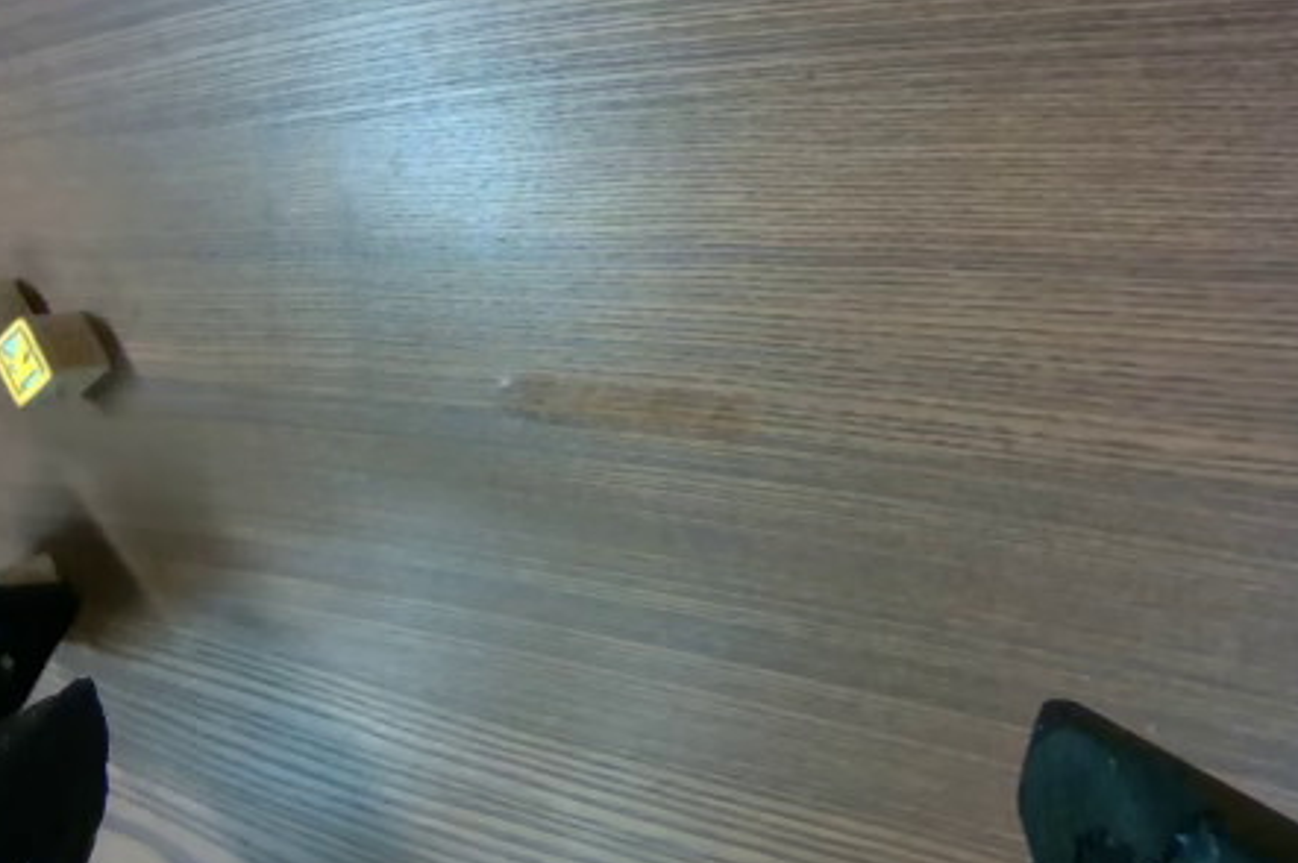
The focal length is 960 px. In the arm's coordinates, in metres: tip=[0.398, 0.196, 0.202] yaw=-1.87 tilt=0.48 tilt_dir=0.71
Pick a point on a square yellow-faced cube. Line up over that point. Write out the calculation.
Square yellow-faced cube: at (48, 350)
Going straight down, the gripper lands at: (849, 401)
Error right in the picture ≈ -0.319 m
Error up in the picture ≈ -0.001 m
Picture right, in the arm's axes = (cos(yaw), sin(yaw)) = (cos(-1.87), sin(-1.87)) = (-0.295, -0.956)
Picture up, in the arm's axes = (-sin(yaw), cos(yaw)) = (0.956, -0.295)
Move = error right × picture right + error up × picture up = -0.319 × (-0.295, -0.956) + (-0.001) × (0.956, -0.295) = (0.093, 0.305) m
New position = tip + move = (0.398, 0.196) + (0.093, 0.305) = (0.491, 0.501) m
Distance to move = √(0.093² + 0.305²) = 0.319 m
Lined up before the move (within 0.02 m)? 0.319 ≥ 0.02, so no
